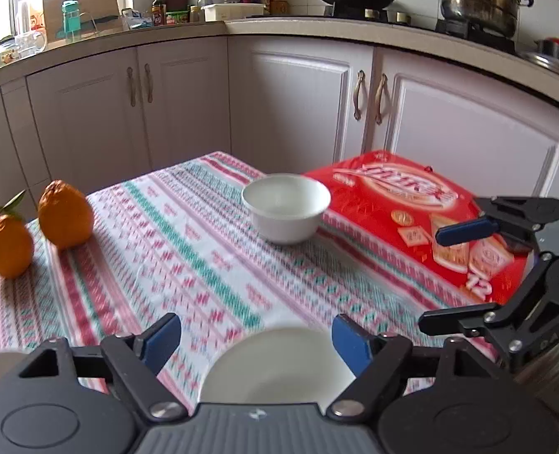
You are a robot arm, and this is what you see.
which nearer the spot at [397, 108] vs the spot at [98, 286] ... the spot at [98, 286]
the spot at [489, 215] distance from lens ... 21.5 cm
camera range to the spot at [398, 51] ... 64.5 cm
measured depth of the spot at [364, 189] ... 53.2 cm
